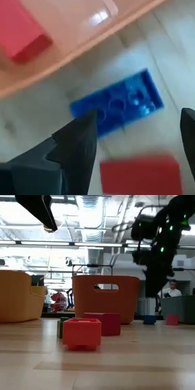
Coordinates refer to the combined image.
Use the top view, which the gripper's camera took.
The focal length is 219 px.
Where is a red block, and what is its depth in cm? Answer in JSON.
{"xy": [141, 178], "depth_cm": 17.2}
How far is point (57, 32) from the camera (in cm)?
17.5
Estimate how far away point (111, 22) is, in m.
0.18
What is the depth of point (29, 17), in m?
0.15
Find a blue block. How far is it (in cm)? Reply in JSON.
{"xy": [117, 103], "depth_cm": 17.2}
